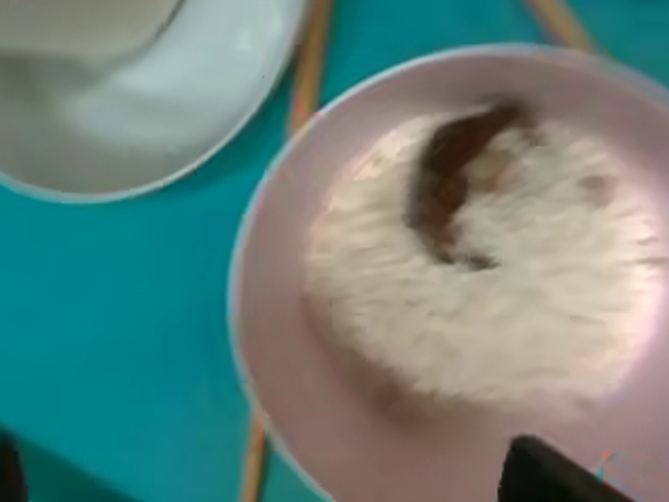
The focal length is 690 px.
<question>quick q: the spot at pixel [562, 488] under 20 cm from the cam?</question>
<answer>Yes.</answer>
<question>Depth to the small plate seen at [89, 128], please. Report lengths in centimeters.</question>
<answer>Approximately 21 cm.</answer>
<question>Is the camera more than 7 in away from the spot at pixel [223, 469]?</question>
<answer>Yes.</answer>
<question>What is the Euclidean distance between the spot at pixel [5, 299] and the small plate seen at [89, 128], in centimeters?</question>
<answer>Approximately 8 cm.</answer>
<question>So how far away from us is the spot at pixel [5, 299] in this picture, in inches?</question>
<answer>Approximately 9 in.</answer>
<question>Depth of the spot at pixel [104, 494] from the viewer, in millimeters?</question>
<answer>Approximately 237 mm.</answer>
